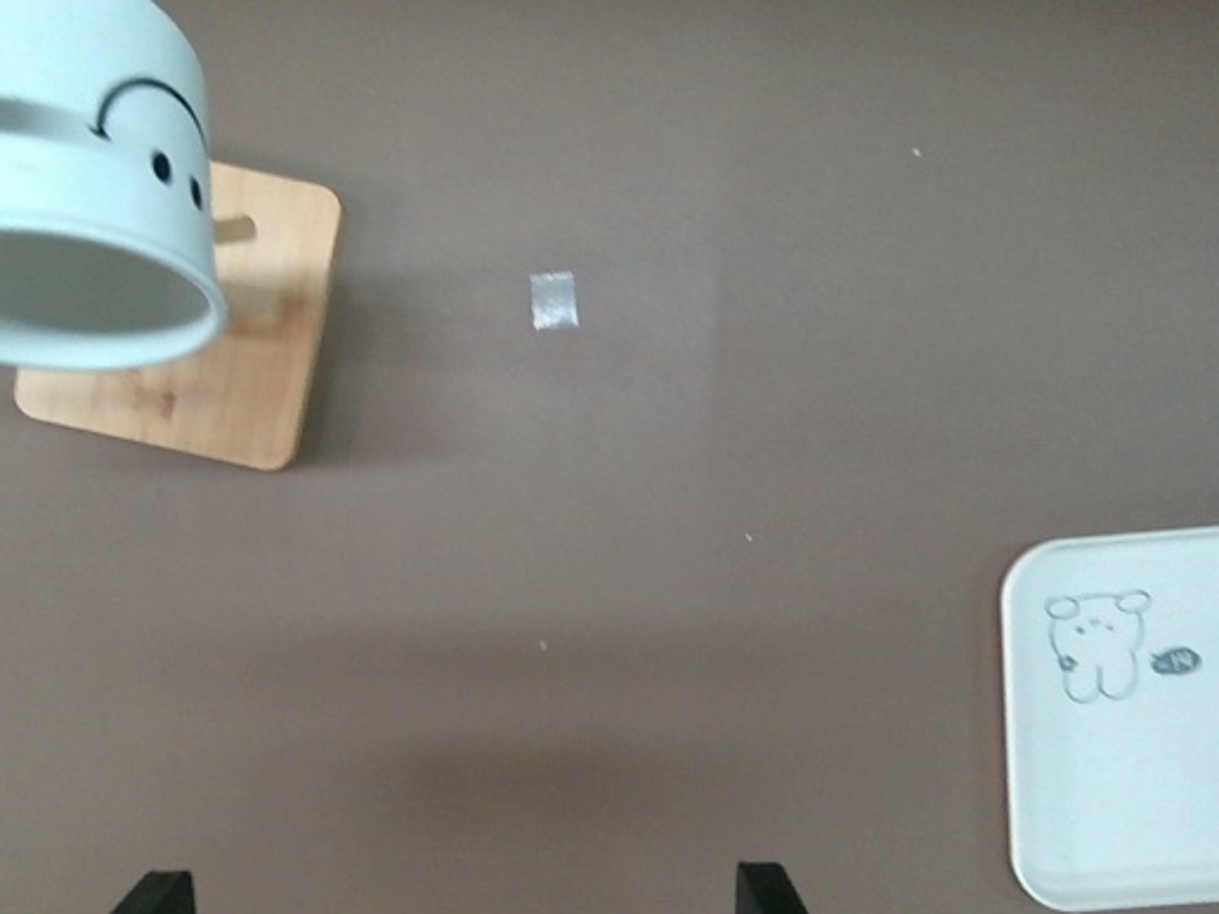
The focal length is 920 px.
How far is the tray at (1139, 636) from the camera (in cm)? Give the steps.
True size: about 22.1 cm
Edges: (1138, 533), (1150, 904)
Size in the image = sqrt((1150 - 1138)^2 + (904 - 533)^2) = 371 px
Distance from the camera = focal length * true size / size in the image = 920 * 22.1 / 371 = 54.8 cm
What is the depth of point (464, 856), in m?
0.544
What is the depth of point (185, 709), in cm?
53.9
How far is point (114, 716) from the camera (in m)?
0.540
